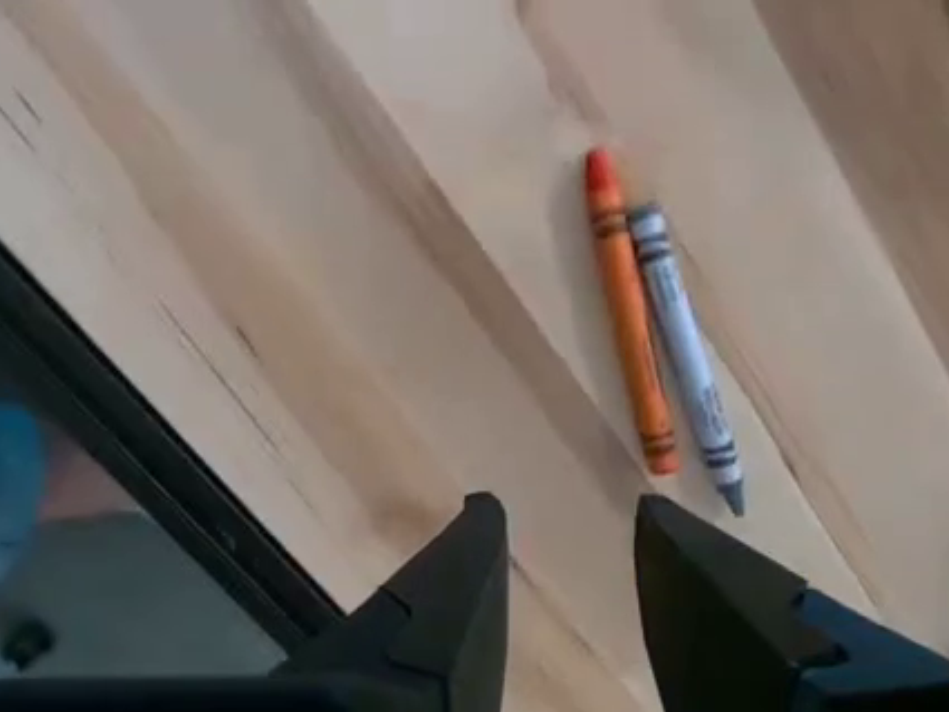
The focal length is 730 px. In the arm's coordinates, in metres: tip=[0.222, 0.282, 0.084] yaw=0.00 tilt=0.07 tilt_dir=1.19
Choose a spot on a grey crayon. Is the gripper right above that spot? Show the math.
Grey crayon: at (684, 358)
Going straight down, the gripper lands at: (545, 374)
Offset right in the picture ≈ 0.036 m
Offset up in the picture ≈ 0.006 m
Picture right, in the arm's axes = (cos(yaw), sin(yaw)) = (cos(0.00), sin(0.00)) = (1.000, 0.000)
Picture up, in the arm's axes = (-sin(yaw), cos(yaw)) = (0.000, 1.000)
Move = offset right * picture right + offset up * picture up = 0.036 * (1.000, 0.000) + 0.006 * (0.000, 1.000) = (0.036, 0.006) m
New position = tip + move = (0.222, 0.282) + (0.036, 0.006) = (0.258, 0.288) m
Length of the move = sqrt(0.036^2 + 0.006^2) = 0.036 m
Lined up (within 0.02 m)? 0.036 >= 0.02, so no
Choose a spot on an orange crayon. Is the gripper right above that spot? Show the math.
Orange crayon: at (628, 311)
Going straight down, the gripper lands at: (545, 374)
Offset right in the picture ≈ 0.021 m
Offset up in the picture ≈ 0.019 m
Picture right, in the arm's axes = (cos(yaw), sin(yaw)) = (cos(0.00), sin(0.00)) = (1.000, 0.000)
Picture up, in the arm's axes = (-sin(yaw), cos(yaw)) = (0.000, 1.000)
Move = offset right * picture right + offset up * picture up = 0.021 * (1.000, 0.000) + 0.019 * (0.000, 1.000) = (0.021, 0.019) m
New position = tip + move = (0.222, 0.282) + (0.021, 0.019) = (0.243, 0.301) m
Length of the move = sqrt(0.021^2 + 0.019^2) = 0.028 m
Lined up (within 0.02 m)? 0.028 >= 0.02, so no
